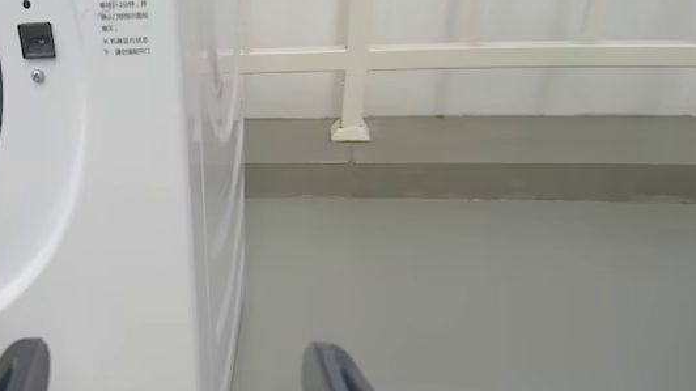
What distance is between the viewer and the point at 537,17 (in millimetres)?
1272

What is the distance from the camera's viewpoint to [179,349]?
0.47 meters

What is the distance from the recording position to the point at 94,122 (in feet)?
1.27

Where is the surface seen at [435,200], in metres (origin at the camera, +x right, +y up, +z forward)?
(0.145, -0.013, 1.247)

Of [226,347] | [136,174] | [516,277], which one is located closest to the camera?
[136,174]

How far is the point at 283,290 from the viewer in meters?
0.95

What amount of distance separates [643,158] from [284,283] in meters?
0.66

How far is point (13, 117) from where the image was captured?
398mm

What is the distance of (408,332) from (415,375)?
0.08 m

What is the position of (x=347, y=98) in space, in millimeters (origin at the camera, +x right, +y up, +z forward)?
(-6, 169, 1219)

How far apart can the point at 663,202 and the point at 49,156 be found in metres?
1.12

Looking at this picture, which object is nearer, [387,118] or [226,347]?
[226,347]

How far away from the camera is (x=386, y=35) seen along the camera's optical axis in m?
1.26

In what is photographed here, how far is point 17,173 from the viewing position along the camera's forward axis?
1.365ft

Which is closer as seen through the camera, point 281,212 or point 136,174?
point 136,174

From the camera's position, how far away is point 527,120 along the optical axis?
1.39 metres

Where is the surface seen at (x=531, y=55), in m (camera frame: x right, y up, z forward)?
(0.299, 0.235, 1.264)

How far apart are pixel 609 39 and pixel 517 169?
272 mm

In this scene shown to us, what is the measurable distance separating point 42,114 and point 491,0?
0.99m

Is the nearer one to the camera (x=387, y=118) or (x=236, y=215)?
(x=236, y=215)

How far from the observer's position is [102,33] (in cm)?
36.7

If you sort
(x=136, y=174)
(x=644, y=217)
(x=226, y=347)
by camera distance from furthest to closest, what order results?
(x=644, y=217) → (x=226, y=347) → (x=136, y=174)

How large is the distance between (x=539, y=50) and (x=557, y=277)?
42.6cm
